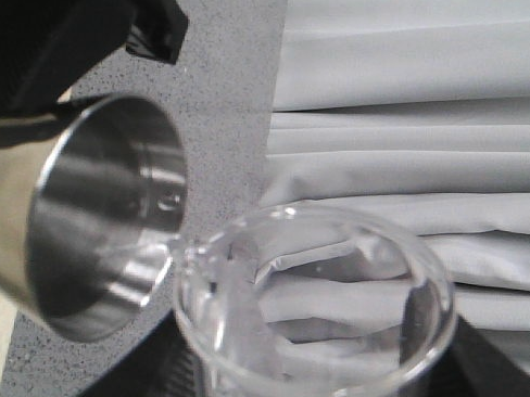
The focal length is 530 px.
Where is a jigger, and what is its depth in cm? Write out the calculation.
Pixel: (76, 186)
Edges: (75, 102), (75, 340)
Size in pixels = 340 - 102 = 238 px
Physical size ≈ 4.1 cm
Depth = focal length × physical size / size in pixels = 530 × 4.1 / 238 = 9.1 cm
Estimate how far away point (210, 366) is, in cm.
8.8
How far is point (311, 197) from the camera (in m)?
0.610
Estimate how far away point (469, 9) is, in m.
0.631
